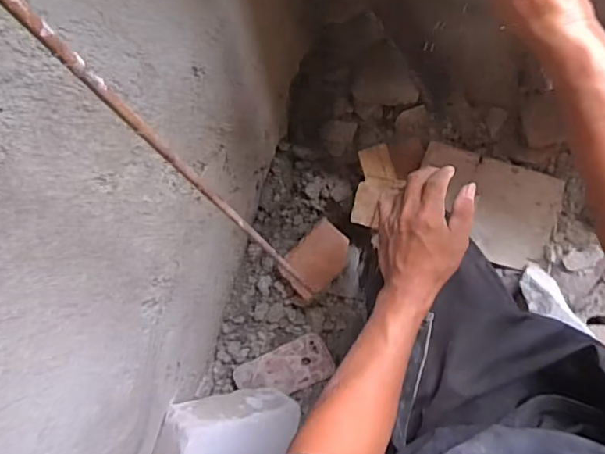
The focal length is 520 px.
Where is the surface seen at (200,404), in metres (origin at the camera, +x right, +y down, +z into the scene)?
(-0.144, 0.251, 0.753)

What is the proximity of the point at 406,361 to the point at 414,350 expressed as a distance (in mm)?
30

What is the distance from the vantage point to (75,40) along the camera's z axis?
359mm

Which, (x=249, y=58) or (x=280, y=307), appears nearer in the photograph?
(x=249, y=58)

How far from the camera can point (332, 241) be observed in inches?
30.93

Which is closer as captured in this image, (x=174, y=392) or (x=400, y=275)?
(x=400, y=275)

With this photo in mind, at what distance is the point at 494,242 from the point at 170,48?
544mm

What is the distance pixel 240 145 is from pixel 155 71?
9.06 inches

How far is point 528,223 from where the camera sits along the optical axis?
30.29 inches

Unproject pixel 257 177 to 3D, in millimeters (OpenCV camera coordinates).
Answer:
(-67, -74, 790)

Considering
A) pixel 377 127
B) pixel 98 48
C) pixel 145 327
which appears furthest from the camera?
pixel 377 127

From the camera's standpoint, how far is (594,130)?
32.6cm

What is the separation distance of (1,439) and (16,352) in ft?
0.254

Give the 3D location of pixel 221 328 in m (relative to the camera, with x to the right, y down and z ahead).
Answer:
(-0.129, 0.162, 0.846)

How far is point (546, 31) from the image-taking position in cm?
33.0

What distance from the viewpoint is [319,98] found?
87.0 cm

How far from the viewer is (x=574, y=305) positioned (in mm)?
753

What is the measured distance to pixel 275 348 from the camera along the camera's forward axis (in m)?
0.849

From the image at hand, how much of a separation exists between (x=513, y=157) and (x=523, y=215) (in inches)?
3.62

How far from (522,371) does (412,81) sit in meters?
0.438

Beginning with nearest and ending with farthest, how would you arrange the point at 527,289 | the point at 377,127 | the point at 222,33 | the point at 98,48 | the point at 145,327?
the point at 98,48 < the point at 222,33 < the point at 145,327 < the point at 527,289 < the point at 377,127

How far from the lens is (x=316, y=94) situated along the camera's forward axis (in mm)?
868
